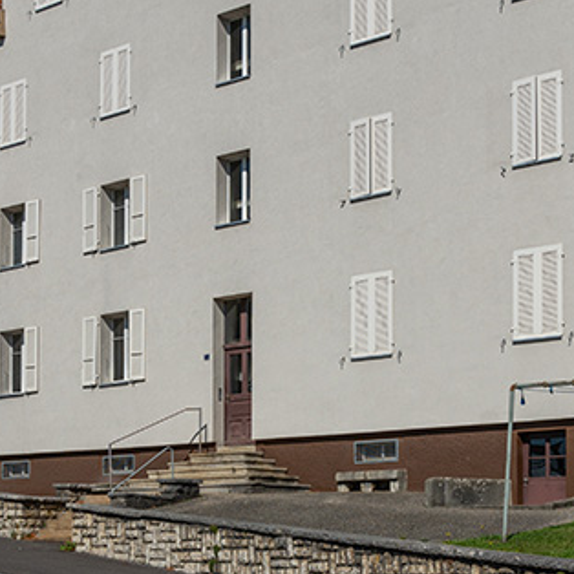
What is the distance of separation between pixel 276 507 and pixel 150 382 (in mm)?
7471

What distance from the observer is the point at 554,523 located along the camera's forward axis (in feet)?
64.2

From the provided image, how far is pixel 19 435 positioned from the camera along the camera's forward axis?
112 ft

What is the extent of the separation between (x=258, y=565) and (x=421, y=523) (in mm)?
2687

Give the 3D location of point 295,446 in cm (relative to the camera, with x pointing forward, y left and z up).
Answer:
(2760, -15, -285)

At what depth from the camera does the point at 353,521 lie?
21112 millimetres

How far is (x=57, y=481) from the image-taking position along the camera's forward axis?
3312 cm

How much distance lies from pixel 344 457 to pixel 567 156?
266 inches

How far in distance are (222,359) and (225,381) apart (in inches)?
16.6

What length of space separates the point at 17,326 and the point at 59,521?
25.1 feet

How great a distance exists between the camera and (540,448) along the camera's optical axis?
23.8 m

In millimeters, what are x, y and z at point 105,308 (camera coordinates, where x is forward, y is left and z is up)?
(32159, 3801, -430)

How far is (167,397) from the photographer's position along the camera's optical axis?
30338 mm

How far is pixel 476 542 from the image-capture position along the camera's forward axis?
59.0 ft

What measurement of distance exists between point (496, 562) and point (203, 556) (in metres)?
6.19

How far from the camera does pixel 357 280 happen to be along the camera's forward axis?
26.6 m

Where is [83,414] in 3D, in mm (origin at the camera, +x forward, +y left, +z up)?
(32500, 4280, -2656)

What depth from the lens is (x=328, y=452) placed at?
27.0 metres
